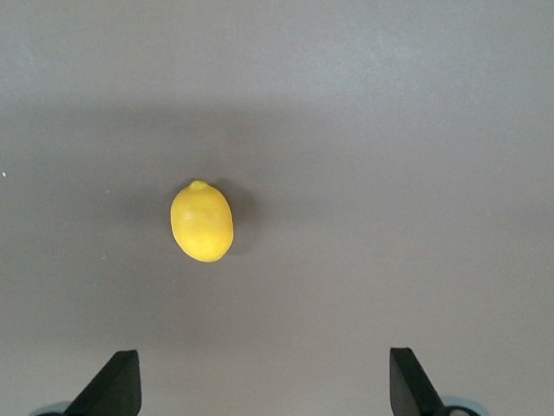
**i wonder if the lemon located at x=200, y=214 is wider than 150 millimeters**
nope

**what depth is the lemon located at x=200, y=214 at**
about 44.0 centimeters

